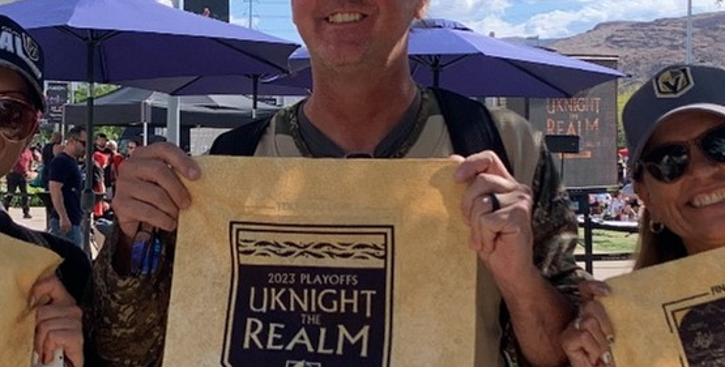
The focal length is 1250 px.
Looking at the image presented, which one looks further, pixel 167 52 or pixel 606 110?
pixel 606 110

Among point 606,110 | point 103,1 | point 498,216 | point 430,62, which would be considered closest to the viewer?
point 498,216

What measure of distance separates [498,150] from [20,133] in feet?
3.10

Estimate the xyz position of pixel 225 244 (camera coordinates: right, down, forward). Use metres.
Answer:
(-0.24, 0.11, 2.24)

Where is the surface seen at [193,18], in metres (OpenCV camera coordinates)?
(-1.28, -1.25, 9.64)

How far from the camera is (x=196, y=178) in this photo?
7.25 ft

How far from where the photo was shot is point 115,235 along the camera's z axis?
2.31 m

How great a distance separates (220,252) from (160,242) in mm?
133

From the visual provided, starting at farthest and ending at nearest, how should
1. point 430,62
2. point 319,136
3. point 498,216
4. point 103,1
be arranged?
1. point 430,62
2. point 103,1
3. point 319,136
4. point 498,216

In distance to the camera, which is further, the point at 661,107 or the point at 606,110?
the point at 606,110

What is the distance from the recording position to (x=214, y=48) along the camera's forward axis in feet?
32.9

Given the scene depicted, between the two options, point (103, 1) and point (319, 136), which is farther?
point (103, 1)

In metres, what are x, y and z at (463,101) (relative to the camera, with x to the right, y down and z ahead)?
(0.20, -0.16, 2.44)

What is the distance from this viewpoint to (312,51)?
240cm

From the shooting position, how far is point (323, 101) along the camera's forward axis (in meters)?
2.41

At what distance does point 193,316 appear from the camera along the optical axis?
221cm

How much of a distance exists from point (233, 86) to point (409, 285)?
44.2 feet

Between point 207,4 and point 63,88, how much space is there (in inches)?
572

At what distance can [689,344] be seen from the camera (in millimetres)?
2212

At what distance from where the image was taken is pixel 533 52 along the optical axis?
515 inches

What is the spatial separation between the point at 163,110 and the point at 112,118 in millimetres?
981

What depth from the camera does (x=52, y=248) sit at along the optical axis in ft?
8.39

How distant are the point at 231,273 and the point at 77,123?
20986mm
